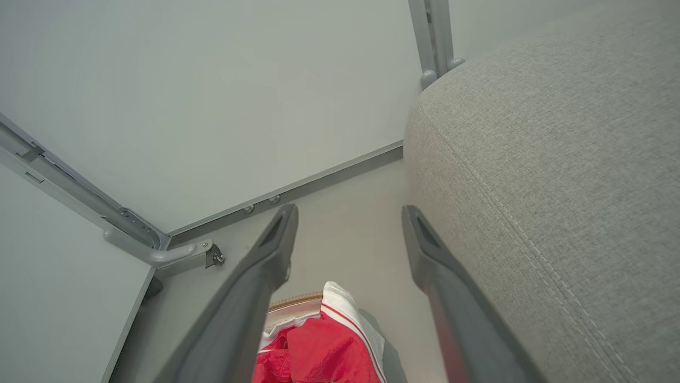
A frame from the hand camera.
- depth of the clothing at pixel <324, 346>
Round it.
- 33 cm
- depth of the surface at <249, 274>
Round it.
- 8 cm
- depth of the surface at <201, 81>
Round it.
- 57 cm
- depth of the surface at <73, 137>
Round it.
- 62 cm
